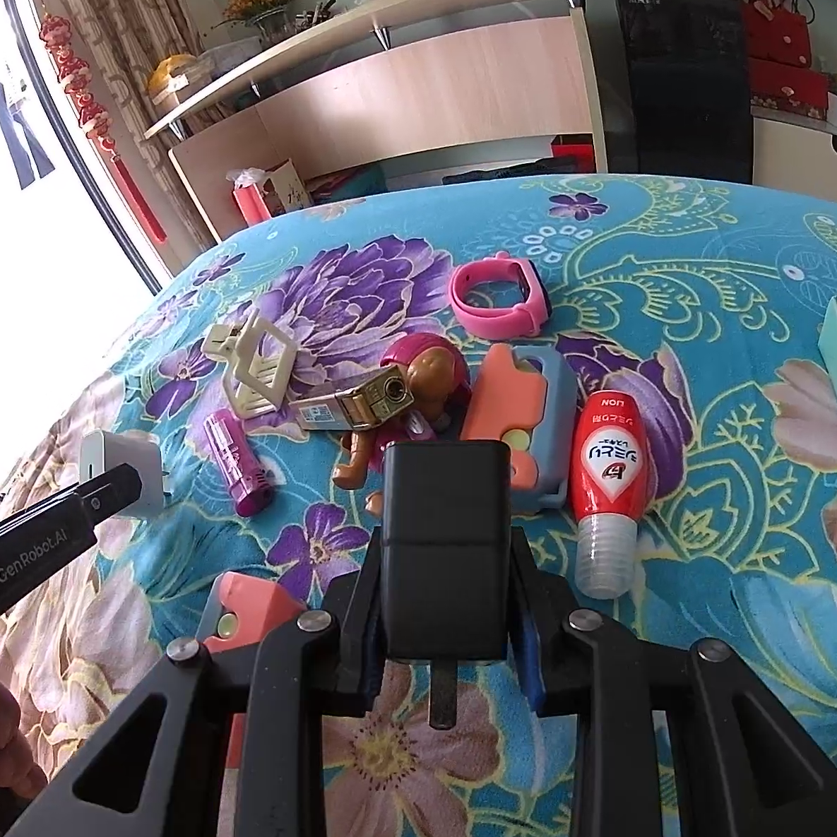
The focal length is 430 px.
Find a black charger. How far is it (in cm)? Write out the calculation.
Position in the image: (446, 551)
Endpoints: (380, 582), (507, 586)
Size in the image = √((507 - 380)² + (586 - 582)²) = 127 px
Physical size ≈ 2.6 cm
Depth = focal length · physical size / size in the image = 430 · 2.6 / 127 = 8.8 cm
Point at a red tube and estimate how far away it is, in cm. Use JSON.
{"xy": [612, 466], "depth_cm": 13.4}
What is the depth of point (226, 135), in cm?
112.2
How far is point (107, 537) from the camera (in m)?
0.20
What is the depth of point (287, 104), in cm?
118.4
